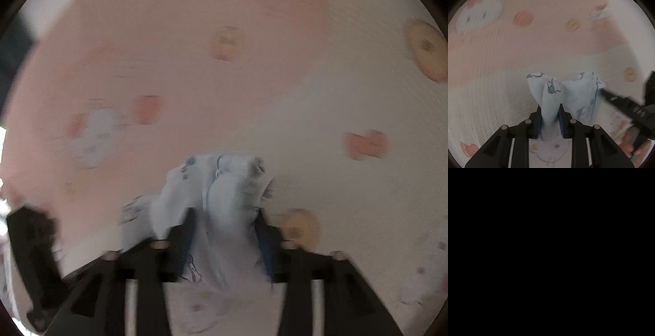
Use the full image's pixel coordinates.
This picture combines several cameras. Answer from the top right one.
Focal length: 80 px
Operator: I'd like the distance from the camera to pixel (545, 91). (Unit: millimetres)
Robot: About 98 mm
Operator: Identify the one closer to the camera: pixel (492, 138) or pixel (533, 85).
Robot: Pixel (492, 138)
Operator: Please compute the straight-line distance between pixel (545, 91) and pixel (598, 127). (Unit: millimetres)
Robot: About 75 mm
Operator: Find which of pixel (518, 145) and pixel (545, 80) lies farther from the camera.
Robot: Pixel (545, 80)
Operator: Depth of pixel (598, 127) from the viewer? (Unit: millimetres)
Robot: About 64 mm
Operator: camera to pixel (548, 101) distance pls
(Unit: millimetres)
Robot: About 98 mm
